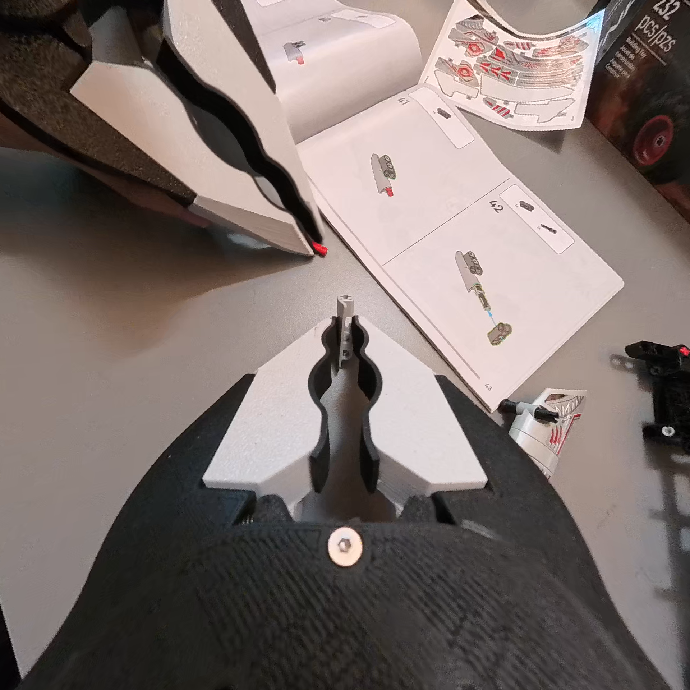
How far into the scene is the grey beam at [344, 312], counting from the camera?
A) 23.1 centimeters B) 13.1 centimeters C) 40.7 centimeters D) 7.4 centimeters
B
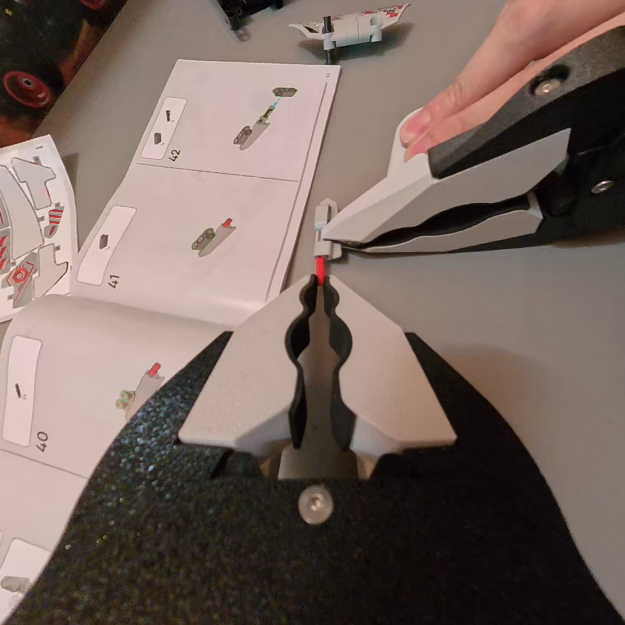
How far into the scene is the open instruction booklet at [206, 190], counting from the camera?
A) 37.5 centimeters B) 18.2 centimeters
B
